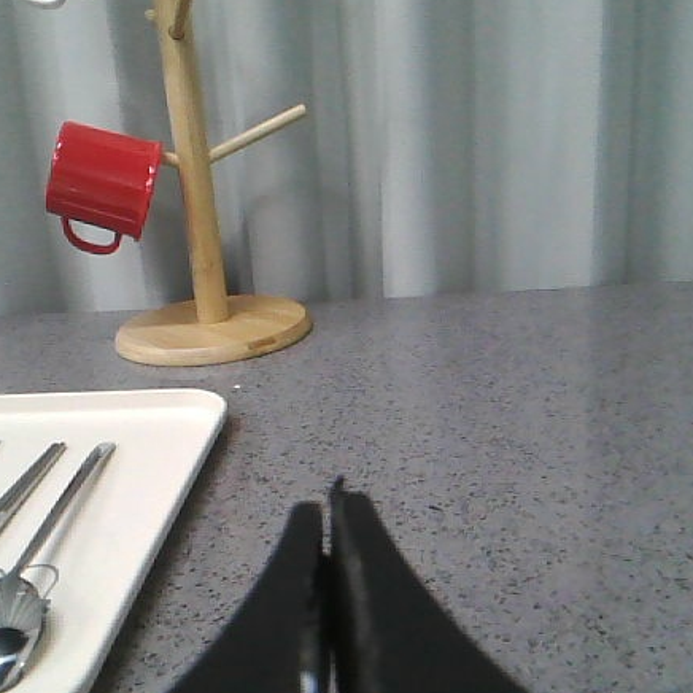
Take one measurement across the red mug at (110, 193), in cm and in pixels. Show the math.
True size ≈ 6.5 cm
Endpoints: (50, 179), (149, 203)
Size in pixels = √((149 - 50)² + (203 - 179)²) = 102 px
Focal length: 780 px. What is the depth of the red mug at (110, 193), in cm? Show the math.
Distance from the camera = focal length × true size / size in pixels = 780 × 6.5 / 102 = 49.7 cm
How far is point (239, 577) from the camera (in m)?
0.304
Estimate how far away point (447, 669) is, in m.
0.071
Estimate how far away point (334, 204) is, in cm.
67.5
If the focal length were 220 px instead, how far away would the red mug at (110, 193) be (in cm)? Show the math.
Distance from the camera = focal length × true size / size in pixels = 220 × 6.5 / 102 = 14.0 cm
